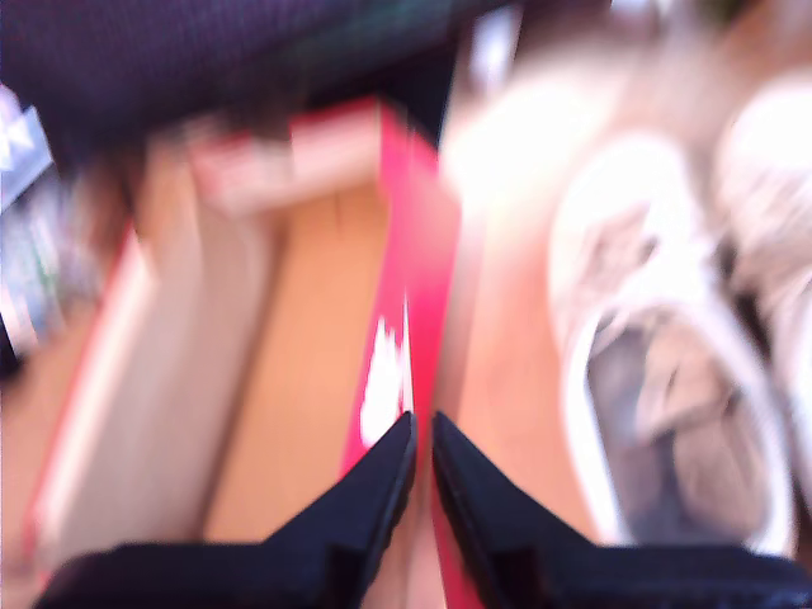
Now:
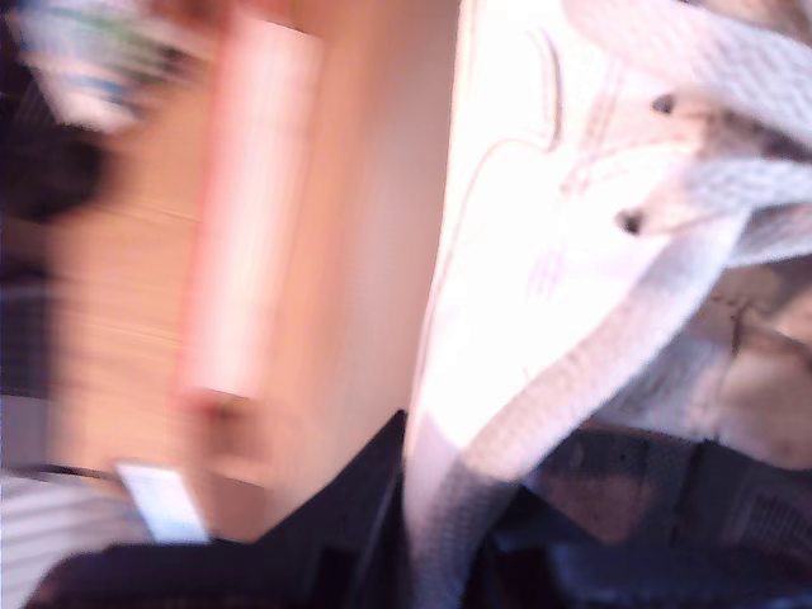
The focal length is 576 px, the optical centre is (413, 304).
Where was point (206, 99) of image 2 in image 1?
[82, 286]
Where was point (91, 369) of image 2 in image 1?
out of view
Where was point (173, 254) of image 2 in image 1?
[41, 408]
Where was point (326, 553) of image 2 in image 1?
on the gripper
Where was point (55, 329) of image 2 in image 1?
out of view
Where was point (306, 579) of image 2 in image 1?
on the gripper
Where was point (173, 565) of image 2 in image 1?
on the gripper
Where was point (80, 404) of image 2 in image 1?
out of view
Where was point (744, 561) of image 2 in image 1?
on the gripper
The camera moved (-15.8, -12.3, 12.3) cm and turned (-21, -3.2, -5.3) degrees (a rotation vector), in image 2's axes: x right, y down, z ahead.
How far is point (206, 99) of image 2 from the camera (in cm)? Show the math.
Same point in image 1: (82, 286)
Lens distortion: small
With the camera's turn undone = (82, 286) rotated by (21, 3.2, 5.3) degrees = (109, 34)
Parallax in x = 109 - 206 = -97 px
Pixels from centre = 109 - 413 = -304 px
Depth = (focal length × move right - pixels from centre × move ahead) / parallax = (576 × (-15.8) - (-304) × 12.3) / (-97) = (-9100.8 - (-3739.2)) / (-97) = -5361.6 / (-97) = 55.3 cm
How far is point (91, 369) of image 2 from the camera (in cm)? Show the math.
Same point in image 1: out of view, so can't triangulate
Depth by eye ≈ 60.6 cm
